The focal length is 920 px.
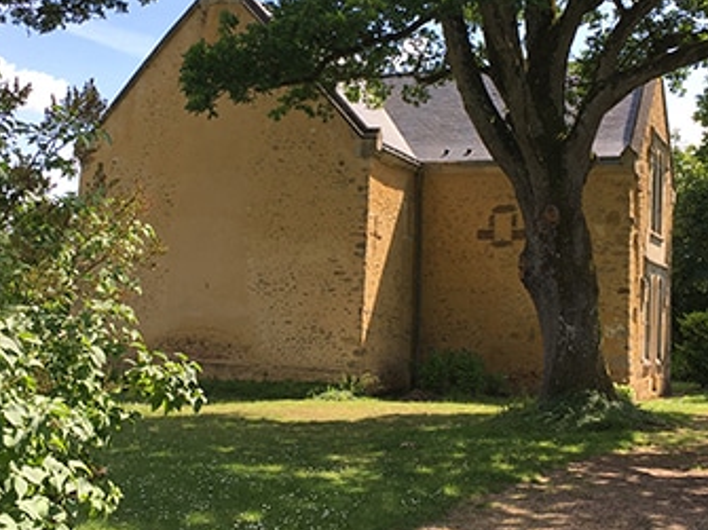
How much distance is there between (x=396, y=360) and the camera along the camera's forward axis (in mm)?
19408

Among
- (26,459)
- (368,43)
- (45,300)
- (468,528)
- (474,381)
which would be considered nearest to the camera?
(26,459)

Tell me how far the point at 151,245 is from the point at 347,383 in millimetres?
13822

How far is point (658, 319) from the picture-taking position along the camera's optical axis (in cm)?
2200

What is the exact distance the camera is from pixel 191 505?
23.5 feet

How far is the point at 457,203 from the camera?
20198mm

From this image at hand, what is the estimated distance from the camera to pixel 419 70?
15195 mm

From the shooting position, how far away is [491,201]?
19.8 meters

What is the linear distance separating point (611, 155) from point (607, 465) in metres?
10.2

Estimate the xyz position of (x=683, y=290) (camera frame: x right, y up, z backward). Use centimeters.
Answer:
(1296, -99, -3627)

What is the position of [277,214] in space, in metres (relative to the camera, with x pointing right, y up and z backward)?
(-1.59, 1.06, -19.11)

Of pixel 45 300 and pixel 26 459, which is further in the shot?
pixel 45 300

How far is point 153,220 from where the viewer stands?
2015cm

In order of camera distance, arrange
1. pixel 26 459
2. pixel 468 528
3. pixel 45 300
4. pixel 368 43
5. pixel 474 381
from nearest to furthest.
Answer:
pixel 26 459, pixel 45 300, pixel 468 528, pixel 368 43, pixel 474 381

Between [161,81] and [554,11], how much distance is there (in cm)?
968

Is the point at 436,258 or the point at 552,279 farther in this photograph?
the point at 436,258

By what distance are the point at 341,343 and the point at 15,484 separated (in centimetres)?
1560

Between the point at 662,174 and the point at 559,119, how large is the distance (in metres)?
11.4

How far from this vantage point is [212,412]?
47.8ft

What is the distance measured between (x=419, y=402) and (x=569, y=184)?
6037 mm

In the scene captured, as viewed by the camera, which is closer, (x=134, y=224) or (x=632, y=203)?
(x=134, y=224)

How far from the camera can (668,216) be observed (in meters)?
24.0

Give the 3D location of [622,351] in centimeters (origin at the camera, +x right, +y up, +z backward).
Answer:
(534, -172, -1835)
